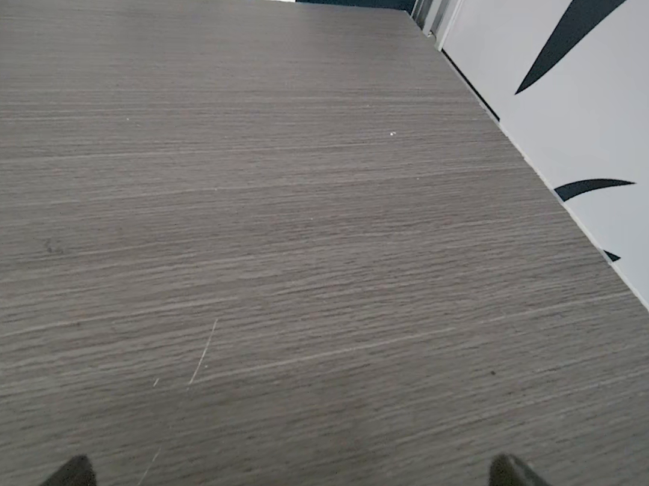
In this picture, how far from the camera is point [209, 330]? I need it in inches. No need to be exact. 7 inches
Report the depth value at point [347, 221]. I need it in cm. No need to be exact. 23 centimetres
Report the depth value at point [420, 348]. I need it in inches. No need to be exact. 7 inches
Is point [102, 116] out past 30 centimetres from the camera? nope
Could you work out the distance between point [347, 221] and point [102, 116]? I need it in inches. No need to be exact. 6 inches
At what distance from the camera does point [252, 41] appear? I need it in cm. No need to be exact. 33 centimetres
